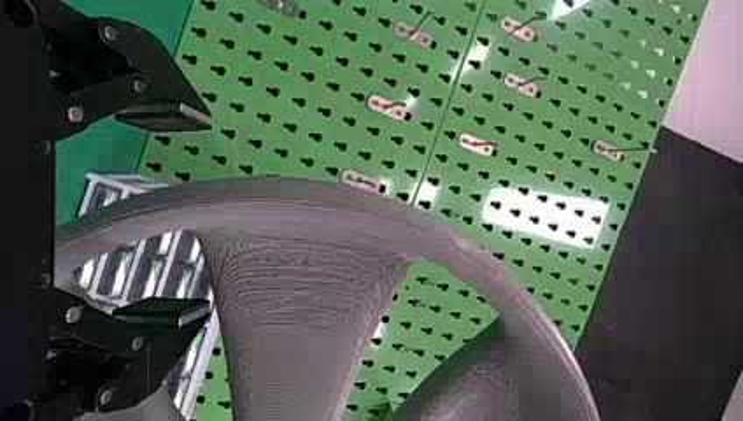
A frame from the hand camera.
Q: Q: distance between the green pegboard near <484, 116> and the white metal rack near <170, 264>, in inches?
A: 24.6 inches
